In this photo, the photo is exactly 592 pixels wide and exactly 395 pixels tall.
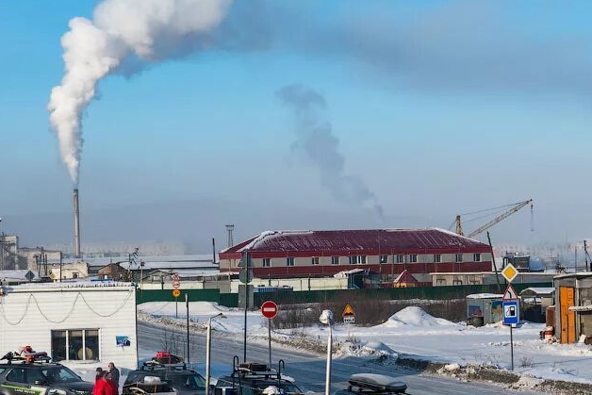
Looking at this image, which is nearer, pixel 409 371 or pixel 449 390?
pixel 449 390

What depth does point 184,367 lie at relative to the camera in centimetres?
2970

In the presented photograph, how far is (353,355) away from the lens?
49076mm

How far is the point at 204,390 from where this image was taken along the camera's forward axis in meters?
26.4

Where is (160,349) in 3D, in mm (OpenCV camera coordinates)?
(-7602, 8542, 52756)

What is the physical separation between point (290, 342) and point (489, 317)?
1633 cm

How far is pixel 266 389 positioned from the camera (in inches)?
890

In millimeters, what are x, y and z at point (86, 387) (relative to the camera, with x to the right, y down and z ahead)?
(-5800, 5273, 25803)

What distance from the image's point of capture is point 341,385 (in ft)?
119

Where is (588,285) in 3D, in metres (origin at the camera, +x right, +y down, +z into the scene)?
(14.84, 4.49, 49.20)

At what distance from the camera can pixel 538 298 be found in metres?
68.7

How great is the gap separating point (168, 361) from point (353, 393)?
1236 centimetres

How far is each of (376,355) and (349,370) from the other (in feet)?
15.5

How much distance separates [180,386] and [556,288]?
30.1m

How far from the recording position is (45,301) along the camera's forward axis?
117 feet

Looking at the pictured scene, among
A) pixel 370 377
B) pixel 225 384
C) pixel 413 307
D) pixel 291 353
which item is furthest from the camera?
pixel 413 307

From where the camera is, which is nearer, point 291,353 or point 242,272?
point 242,272

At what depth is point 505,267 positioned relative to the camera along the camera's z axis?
35.2m

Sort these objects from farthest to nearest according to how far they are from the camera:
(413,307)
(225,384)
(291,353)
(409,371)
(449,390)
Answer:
1. (413,307)
2. (291,353)
3. (409,371)
4. (449,390)
5. (225,384)

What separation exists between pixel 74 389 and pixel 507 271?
16455mm

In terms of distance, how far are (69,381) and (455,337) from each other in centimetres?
3659

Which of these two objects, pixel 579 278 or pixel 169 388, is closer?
pixel 169 388

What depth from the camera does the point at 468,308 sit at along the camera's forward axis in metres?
71.7
